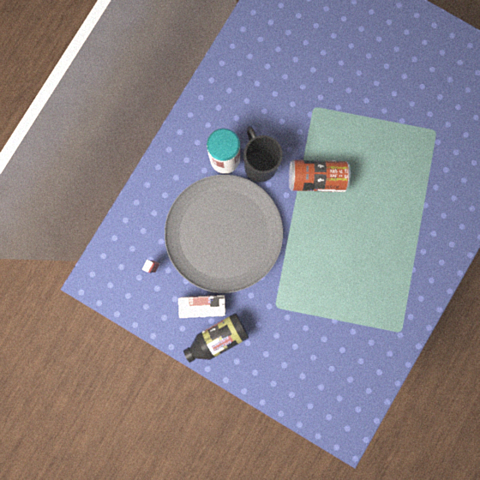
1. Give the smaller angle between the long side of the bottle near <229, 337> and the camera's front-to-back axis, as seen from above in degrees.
60
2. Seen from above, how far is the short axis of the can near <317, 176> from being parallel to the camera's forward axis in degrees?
1
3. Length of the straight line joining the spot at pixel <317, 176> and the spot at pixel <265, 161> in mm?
132
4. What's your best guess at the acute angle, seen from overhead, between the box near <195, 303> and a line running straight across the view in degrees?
3
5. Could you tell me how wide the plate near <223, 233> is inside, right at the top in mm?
254
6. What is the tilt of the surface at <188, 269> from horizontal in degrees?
23
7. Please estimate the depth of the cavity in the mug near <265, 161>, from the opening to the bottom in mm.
100
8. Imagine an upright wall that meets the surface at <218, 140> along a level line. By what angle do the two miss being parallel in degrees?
90
